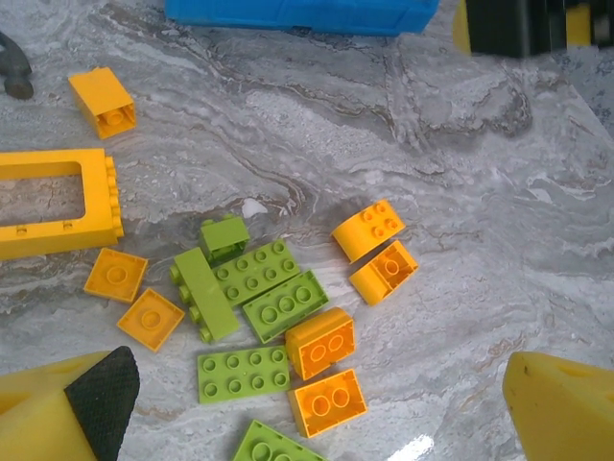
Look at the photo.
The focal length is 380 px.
Which way, left or right, should the robot turn its wrist to bring the small orange brick at x=152, y=317 to the middle of the picture?
left
Is the x-value of the small orange brick at x=152, y=317 larger than that of the green brick at x=250, y=372 in the image?
no
